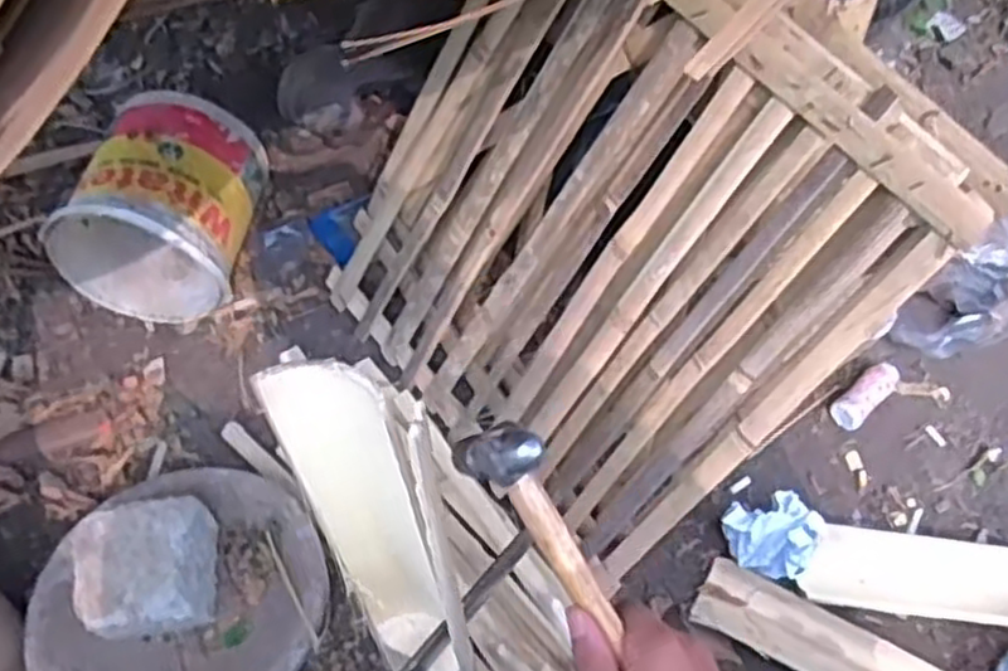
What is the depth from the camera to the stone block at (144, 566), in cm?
80.2
